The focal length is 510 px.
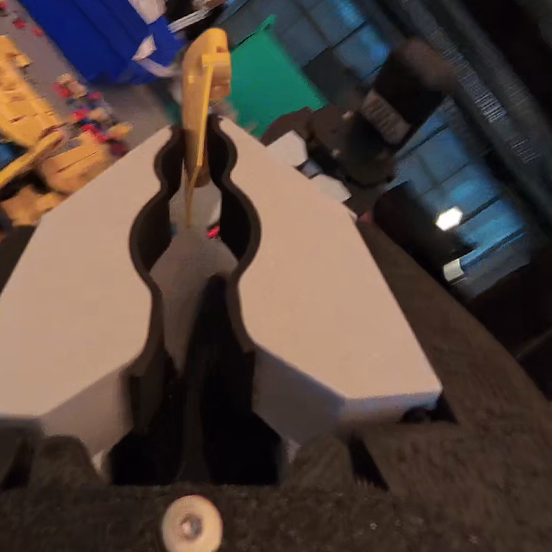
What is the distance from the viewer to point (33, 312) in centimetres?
7.5

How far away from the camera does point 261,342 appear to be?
76mm

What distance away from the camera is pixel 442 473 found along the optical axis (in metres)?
0.067

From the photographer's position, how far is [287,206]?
0.100 metres

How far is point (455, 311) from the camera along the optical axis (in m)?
0.085

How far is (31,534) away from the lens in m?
0.052
